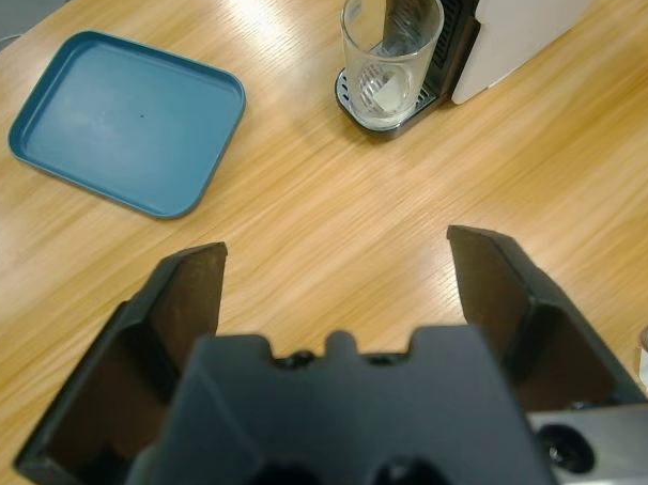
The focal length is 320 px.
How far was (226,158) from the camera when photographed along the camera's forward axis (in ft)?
1.117

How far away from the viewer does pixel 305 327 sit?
0.292 m

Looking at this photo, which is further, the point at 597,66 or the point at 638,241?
the point at 597,66

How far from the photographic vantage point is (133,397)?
0.071 m

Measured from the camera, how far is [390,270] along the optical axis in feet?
0.977

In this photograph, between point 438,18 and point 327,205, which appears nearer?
point 438,18

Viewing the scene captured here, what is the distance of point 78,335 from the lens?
0.307m

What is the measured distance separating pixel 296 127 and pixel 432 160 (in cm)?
14.4

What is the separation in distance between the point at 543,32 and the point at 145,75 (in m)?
0.409

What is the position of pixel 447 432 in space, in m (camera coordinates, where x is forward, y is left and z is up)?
(0.041, -0.017, -0.026)

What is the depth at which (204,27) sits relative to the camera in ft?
1.256

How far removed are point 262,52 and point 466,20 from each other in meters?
0.222

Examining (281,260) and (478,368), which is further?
(281,260)

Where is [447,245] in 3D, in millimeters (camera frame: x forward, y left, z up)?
(299, -118, -3)

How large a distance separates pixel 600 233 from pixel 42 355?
54.6 cm

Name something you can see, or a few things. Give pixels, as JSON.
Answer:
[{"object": "glass", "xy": [390, 52]}]

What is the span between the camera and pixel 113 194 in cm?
33.9

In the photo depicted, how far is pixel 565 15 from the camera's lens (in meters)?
0.298
